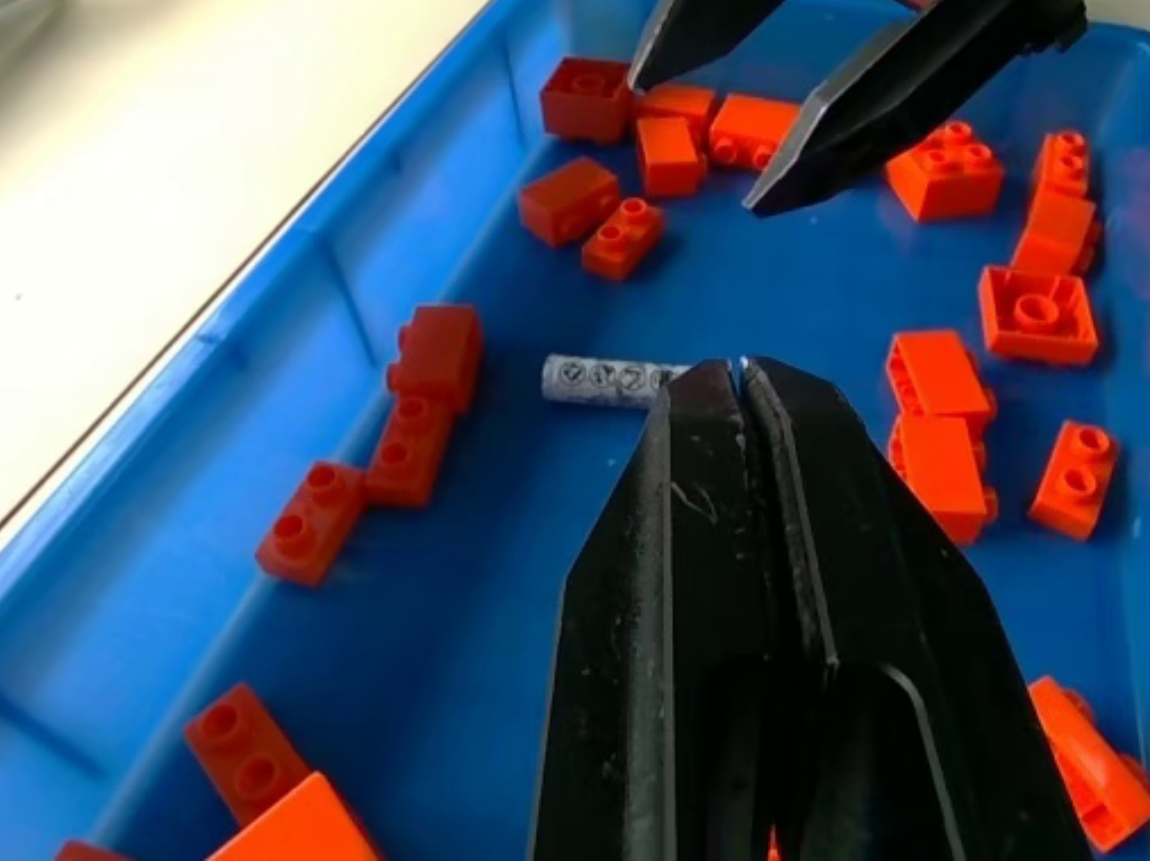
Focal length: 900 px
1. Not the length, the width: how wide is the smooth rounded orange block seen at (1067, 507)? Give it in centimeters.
1.4 centimeters
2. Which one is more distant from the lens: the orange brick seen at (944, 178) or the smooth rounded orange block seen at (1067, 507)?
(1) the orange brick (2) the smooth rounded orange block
(1)
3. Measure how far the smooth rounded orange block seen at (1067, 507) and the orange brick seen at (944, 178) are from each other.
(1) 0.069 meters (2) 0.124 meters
(2)
